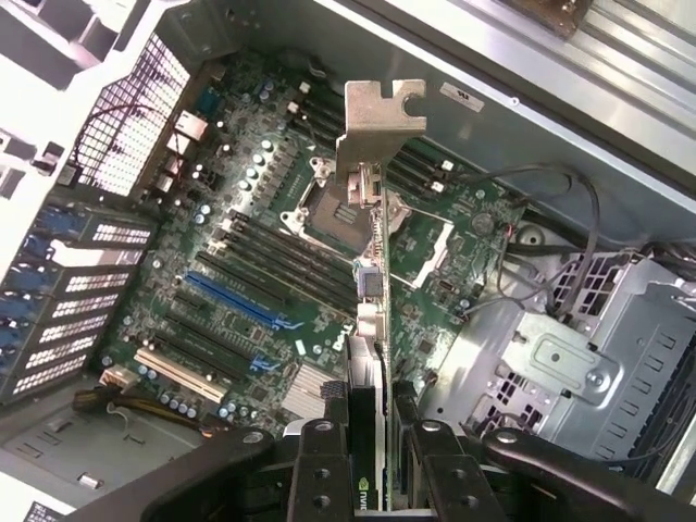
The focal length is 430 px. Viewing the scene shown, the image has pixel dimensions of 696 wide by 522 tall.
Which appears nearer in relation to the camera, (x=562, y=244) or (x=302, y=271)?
(x=302, y=271)

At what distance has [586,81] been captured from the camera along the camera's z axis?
41.4 cm

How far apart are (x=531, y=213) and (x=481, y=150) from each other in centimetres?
10.0

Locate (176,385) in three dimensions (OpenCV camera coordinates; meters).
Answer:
(-0.155, 0.109, 0.388)

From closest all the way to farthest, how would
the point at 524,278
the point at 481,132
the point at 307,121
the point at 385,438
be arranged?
the point at 385,438 < the point at 481,132 < the point at 307,121 < the point at 524,278

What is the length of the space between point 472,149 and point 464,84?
11.4cm

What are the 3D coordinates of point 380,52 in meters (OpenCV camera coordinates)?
(0.021, -0.135, 0.269)

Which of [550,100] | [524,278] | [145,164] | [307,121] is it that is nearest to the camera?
[550,100]

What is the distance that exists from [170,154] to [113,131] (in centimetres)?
8.1

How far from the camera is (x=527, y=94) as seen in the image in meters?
0.242

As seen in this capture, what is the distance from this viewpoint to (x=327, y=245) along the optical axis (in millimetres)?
388

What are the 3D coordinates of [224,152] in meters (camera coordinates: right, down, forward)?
(-0.110, -0.102, 0.384)

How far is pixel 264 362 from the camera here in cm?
38.0

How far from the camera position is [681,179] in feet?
0.807

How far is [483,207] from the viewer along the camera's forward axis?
0.392m

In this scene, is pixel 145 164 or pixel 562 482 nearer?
pixel 562 482

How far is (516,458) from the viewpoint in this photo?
94 millimetres

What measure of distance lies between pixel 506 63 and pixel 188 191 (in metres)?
0.323

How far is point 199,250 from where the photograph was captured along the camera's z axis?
387mm

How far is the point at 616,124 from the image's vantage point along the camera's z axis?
41.4 centimetres

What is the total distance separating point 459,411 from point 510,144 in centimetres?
25.0

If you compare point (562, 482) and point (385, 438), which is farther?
point (385, 438)

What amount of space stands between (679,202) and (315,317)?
27.7 cm
